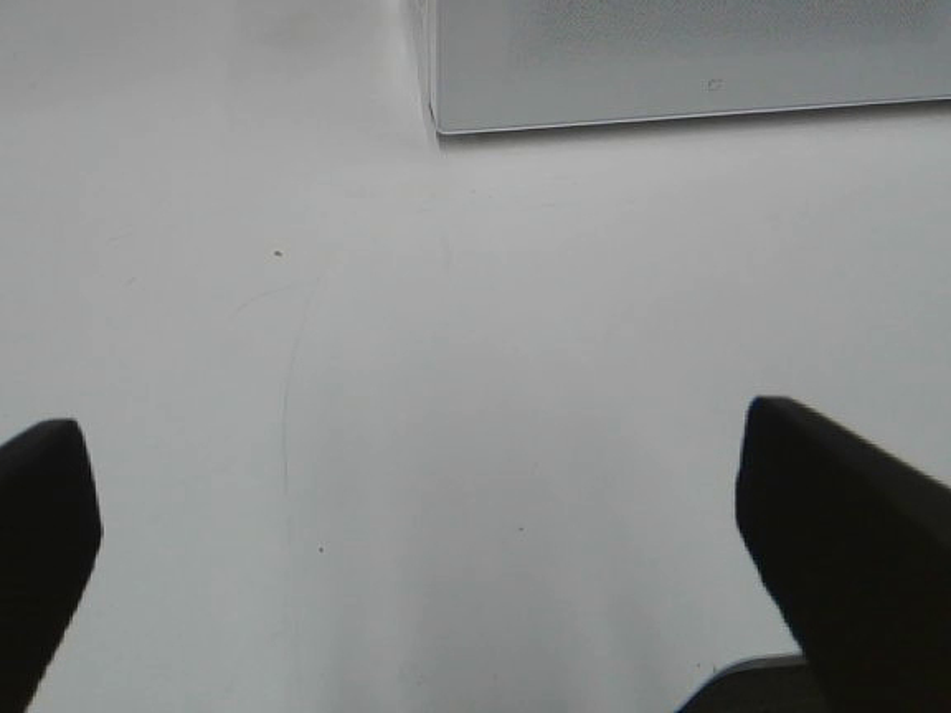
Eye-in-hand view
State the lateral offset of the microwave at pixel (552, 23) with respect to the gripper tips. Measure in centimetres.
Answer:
Right by 8 centimetres
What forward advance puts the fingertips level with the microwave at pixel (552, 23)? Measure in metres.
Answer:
About 0.39 metres
